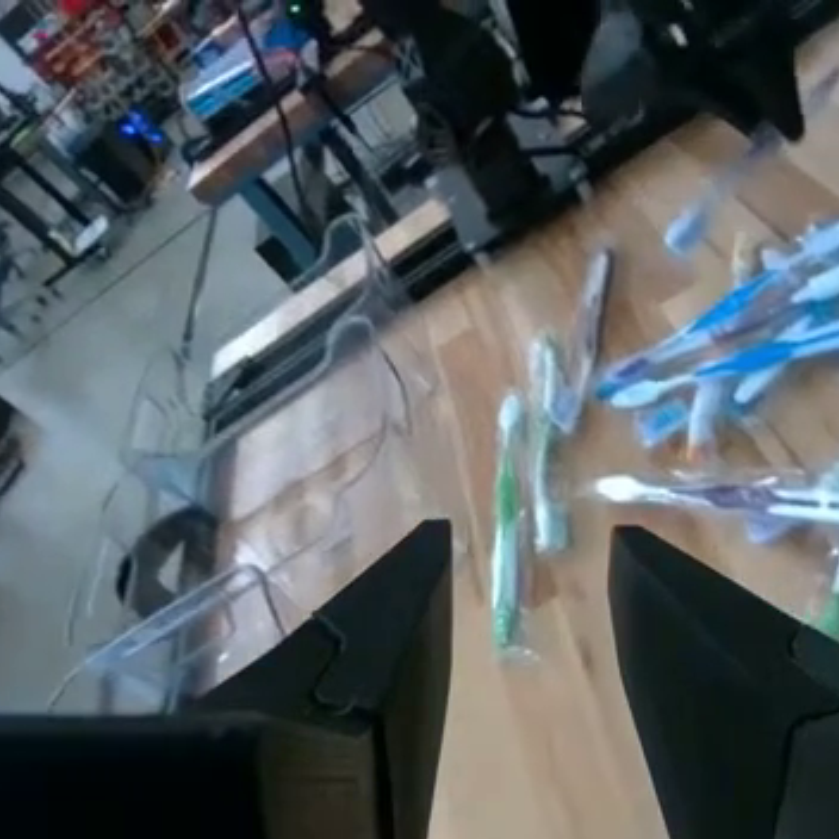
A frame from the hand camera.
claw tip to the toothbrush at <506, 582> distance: 34.2 cm
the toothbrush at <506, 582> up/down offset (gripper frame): 17.6 cm down
